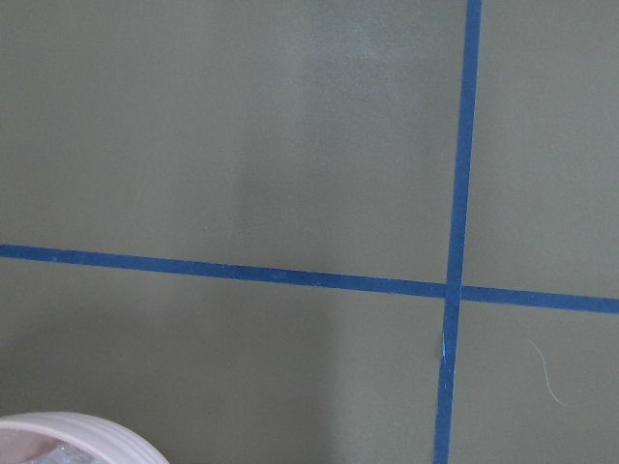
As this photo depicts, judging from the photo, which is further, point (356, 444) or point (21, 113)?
point (21, 113)

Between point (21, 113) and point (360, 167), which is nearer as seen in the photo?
point (360, 167)

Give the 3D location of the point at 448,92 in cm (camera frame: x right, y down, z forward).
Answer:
(9.7, -9.8, 31.5)

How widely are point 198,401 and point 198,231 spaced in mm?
121

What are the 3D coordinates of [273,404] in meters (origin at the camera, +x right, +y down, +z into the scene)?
(-0.026, 0.122, 0.313)

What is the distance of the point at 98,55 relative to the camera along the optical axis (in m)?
0.337

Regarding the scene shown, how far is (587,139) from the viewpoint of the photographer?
30.6 centimetres

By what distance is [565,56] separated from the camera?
0.310 metres

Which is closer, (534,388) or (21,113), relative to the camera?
(534,388)

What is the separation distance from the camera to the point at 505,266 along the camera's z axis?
30.6 centimetres

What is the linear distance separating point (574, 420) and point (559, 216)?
13.7 cm

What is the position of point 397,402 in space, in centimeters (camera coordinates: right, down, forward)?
(6.0, 11.8, 30.6)

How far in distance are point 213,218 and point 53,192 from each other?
0.124 meters

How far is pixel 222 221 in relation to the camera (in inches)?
12.70

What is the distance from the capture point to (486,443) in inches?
11.83

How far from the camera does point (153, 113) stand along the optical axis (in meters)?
0.331

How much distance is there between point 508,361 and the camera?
30.3 cm

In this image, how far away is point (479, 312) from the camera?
30.6cm

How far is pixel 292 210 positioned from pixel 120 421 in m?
0.196

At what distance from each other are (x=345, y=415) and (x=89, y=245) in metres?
0.222

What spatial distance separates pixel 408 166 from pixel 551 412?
0.191 m
